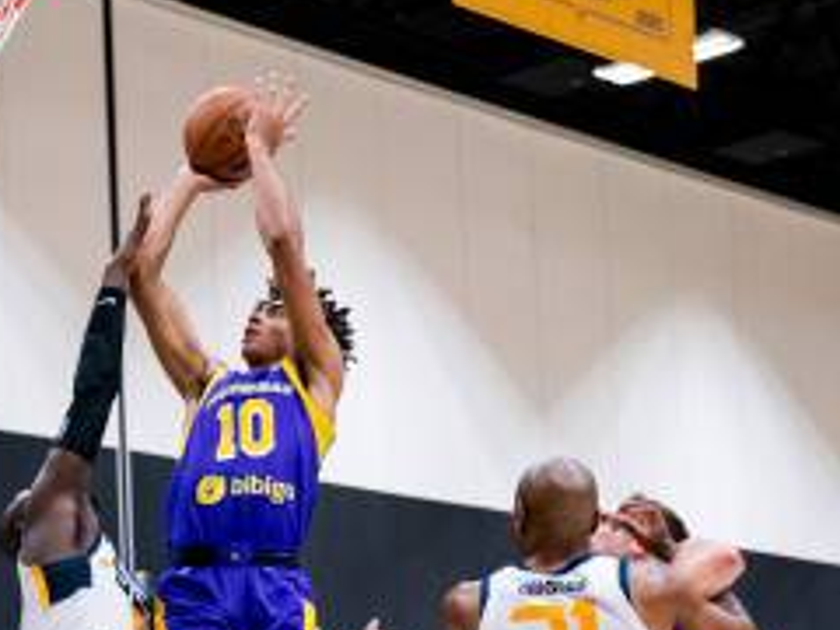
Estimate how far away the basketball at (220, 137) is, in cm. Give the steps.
Edge pixels: (217, 89), (217, 185)
Physical size ≈ 26.5 cm
Size in the image = 185 - 89 = 96 px
Focal length ≈ 2470 px
Depth = focal length * physical size / size in the image = 2470 * 26.5 / 96 = 681.8 cm
